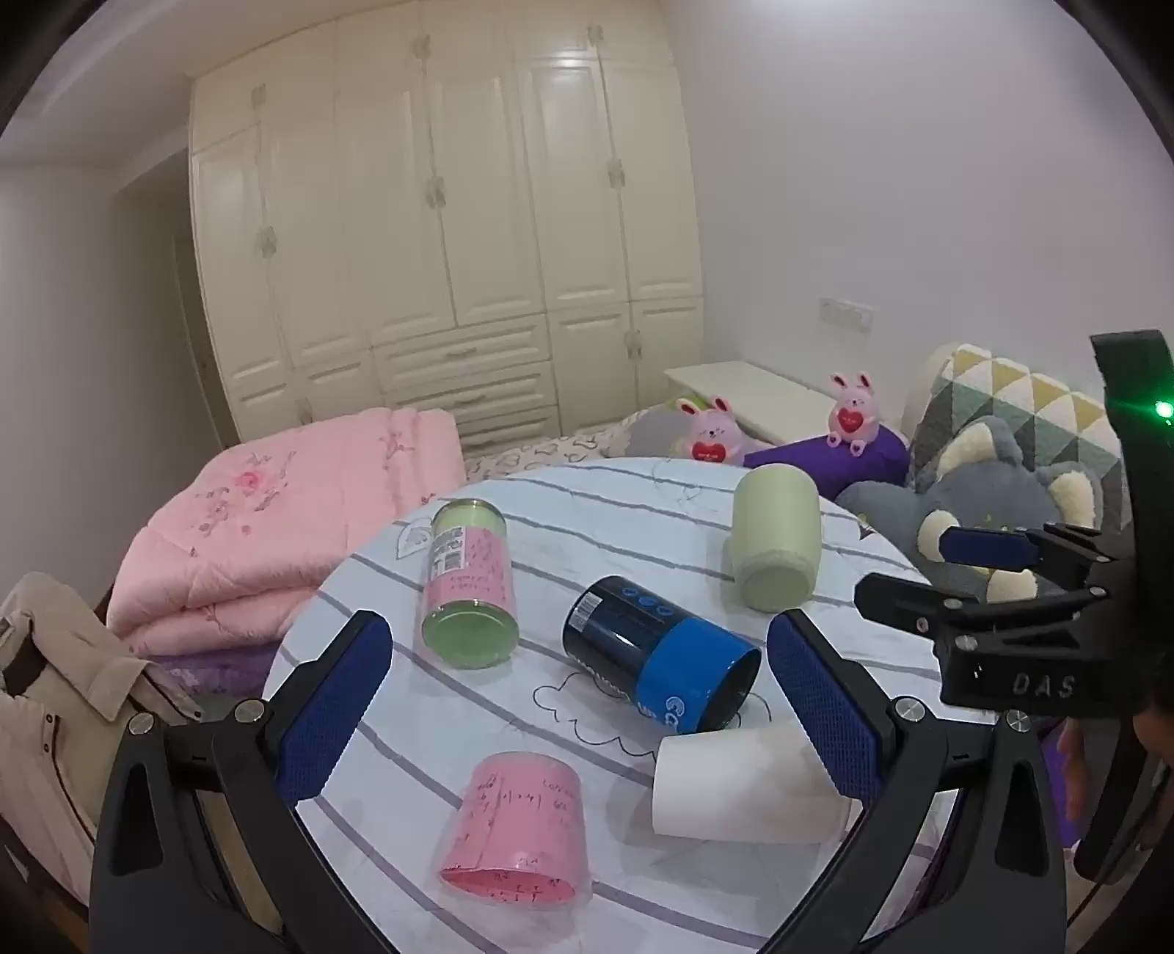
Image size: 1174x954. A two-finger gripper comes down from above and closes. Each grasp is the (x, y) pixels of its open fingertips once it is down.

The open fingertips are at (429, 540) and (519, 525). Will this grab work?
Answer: No

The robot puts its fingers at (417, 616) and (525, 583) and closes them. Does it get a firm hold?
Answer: Yes

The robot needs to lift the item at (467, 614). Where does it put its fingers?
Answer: [[421, 580], [523, 563]]

